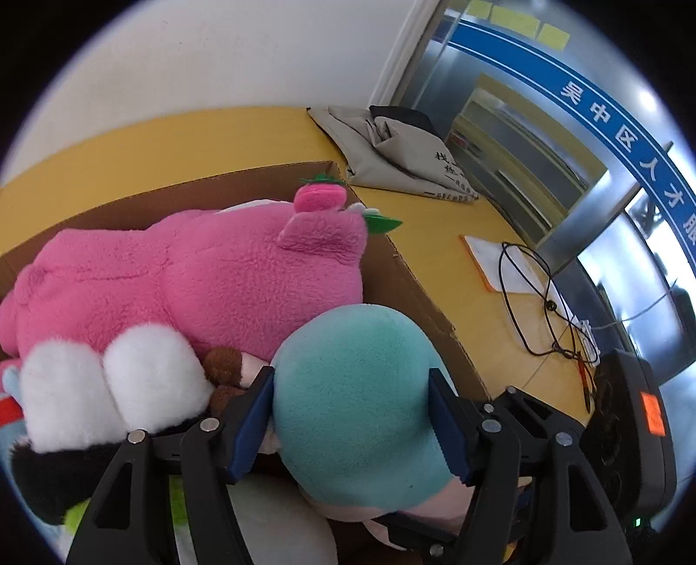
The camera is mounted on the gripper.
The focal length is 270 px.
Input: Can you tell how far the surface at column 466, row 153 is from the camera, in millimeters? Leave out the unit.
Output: 604
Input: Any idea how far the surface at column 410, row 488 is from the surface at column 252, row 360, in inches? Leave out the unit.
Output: 3.8
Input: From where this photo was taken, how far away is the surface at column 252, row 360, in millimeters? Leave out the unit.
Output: 127
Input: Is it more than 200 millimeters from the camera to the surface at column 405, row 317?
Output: Nope
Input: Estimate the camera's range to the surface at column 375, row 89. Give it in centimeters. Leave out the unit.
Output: 60.7
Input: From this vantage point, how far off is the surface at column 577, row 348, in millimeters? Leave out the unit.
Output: 385
